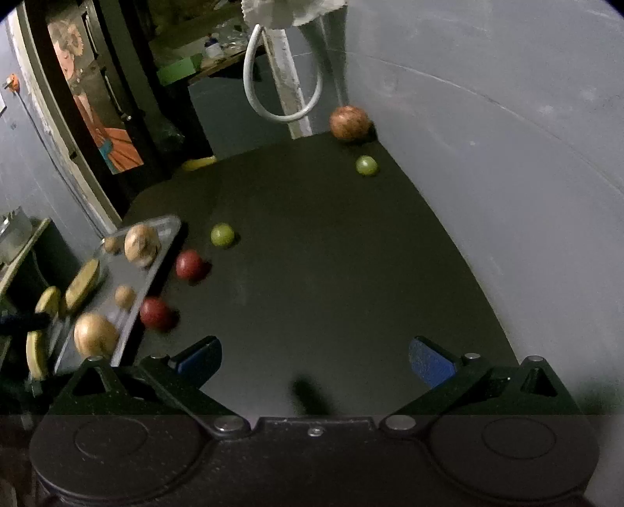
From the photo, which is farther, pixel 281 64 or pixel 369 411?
pixel 281 64

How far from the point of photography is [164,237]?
1.215 ft

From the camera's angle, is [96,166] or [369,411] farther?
[96,166]

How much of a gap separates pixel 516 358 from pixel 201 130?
5.783 feet

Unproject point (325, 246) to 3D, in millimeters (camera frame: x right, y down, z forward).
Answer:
(10, -21, 288)

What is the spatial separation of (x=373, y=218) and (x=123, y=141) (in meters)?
1.656

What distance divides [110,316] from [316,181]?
317mm

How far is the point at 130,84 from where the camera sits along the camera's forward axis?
4.012 ft

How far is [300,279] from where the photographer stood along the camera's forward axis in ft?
0.869

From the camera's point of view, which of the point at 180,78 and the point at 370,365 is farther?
the point at 180,78

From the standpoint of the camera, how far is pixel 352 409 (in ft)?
0.579

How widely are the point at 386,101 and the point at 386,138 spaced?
0.069 metres

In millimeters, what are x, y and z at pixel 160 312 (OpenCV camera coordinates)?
(-145, 42, 244)

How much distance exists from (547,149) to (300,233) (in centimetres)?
24.7

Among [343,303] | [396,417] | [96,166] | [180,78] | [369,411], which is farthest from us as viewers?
[180,78]

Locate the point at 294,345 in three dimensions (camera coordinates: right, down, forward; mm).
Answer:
(-16, 60, 220)

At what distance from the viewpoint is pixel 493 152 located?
15.6cm

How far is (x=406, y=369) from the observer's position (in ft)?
0.615

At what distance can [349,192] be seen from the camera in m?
0.344

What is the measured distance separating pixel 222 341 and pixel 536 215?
0.250 metres

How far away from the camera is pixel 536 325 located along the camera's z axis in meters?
0.149

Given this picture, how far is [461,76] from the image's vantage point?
0.154 metres

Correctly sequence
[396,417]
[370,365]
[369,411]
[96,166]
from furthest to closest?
[96,166], [370,365], [369,411], [396,417]
